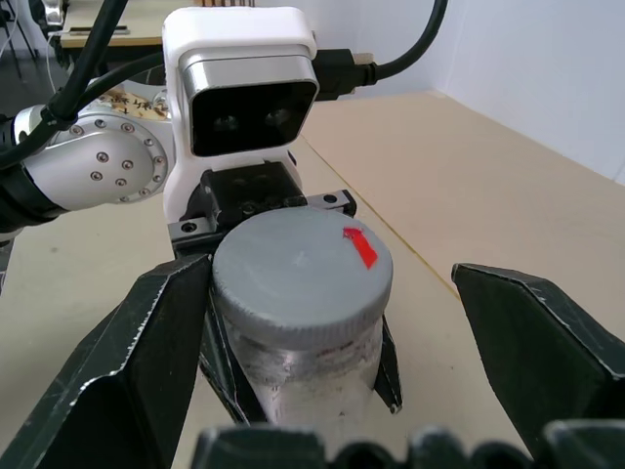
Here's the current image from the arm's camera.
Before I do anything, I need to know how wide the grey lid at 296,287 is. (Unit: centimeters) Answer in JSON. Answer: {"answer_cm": 4}
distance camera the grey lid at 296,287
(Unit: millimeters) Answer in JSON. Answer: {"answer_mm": 92}
